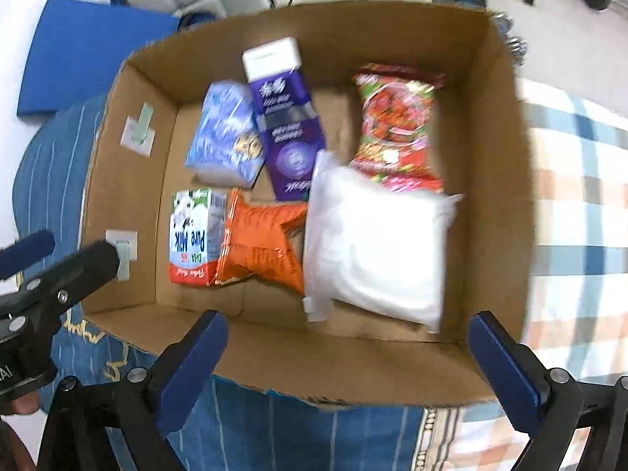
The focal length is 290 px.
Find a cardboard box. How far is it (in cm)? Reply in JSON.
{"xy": [358, 357], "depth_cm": 19.9}
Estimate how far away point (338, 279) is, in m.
0.194
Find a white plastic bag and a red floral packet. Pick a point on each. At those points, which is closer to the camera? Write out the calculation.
White plastic bag: at (373, 252), depth ≈ 18.8 cm
Red floral packet: at (397, 93), depth ≈ 22.0 cm
Depths: 18.8 < 22.0
Answer: white plastic bag
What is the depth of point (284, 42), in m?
0.188
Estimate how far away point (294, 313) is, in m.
0.254
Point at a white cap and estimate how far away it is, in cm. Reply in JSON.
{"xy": [274, 57], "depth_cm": 19.3}
